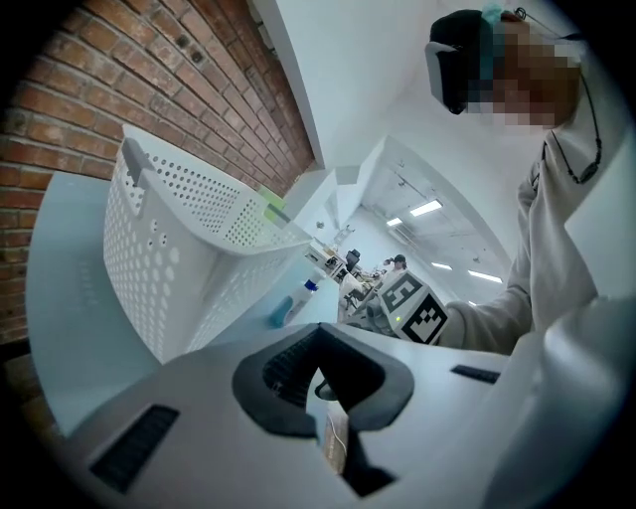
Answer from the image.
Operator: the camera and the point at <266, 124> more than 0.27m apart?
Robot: Yep
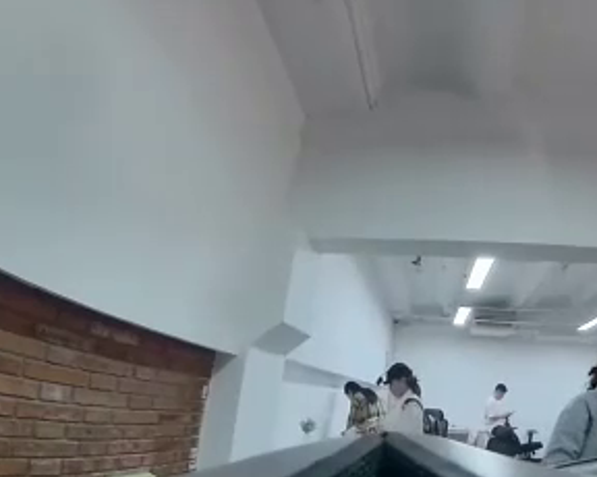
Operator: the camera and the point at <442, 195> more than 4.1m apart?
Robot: Nope
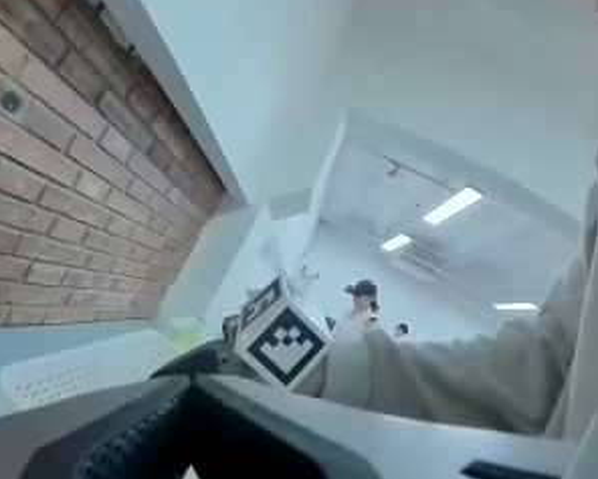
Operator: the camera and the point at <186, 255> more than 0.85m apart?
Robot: Yep
